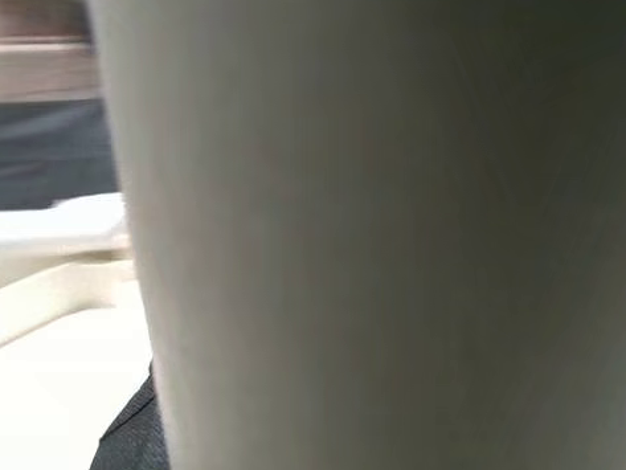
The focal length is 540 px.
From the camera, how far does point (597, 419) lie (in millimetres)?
54

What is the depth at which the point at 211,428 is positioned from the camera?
2.25 inches

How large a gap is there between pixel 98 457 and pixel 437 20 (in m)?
0.063

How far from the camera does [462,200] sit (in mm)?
43

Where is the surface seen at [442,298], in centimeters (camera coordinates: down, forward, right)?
(0.5, 4.6, 1.1)

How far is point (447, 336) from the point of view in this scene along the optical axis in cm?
4.7

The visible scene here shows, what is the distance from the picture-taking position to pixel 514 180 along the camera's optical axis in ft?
0.142

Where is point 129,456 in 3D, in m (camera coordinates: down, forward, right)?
(0.028, 0.065, -0.023)

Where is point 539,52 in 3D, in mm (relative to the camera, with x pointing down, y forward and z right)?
(-13, 41, 17)

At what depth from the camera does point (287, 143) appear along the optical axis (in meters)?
0.043

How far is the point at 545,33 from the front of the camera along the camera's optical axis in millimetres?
41

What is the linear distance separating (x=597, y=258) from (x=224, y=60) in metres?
0.035

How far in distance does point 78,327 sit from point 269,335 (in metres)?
0.258

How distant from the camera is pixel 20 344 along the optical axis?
0.260m

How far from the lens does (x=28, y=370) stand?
0.248 meters

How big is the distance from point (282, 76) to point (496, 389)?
0.034 meters

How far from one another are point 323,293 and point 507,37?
2.4 cm

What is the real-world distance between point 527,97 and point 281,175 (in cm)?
2.0
